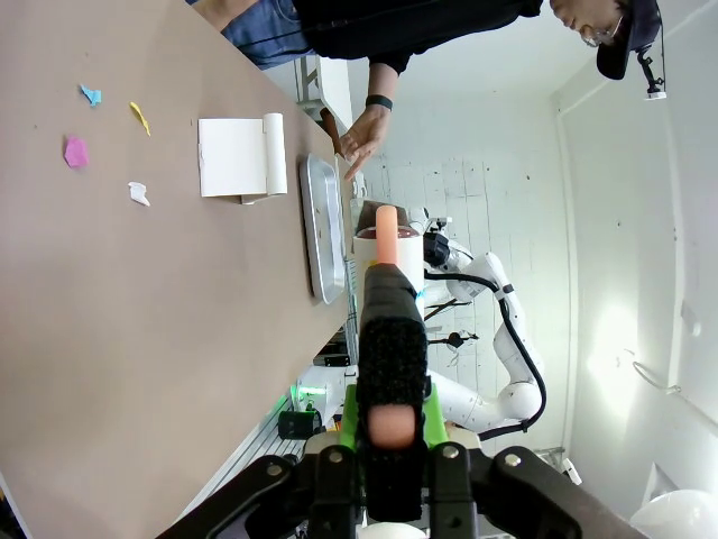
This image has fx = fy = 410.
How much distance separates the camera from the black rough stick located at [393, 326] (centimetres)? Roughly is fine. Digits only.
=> 10
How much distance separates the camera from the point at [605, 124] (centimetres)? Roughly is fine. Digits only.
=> 254
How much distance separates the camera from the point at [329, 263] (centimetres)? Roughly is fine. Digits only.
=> 112
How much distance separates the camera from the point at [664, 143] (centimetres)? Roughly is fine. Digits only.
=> 183
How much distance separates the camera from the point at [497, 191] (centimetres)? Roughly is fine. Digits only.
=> 369
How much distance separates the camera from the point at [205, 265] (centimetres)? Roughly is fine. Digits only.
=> 48
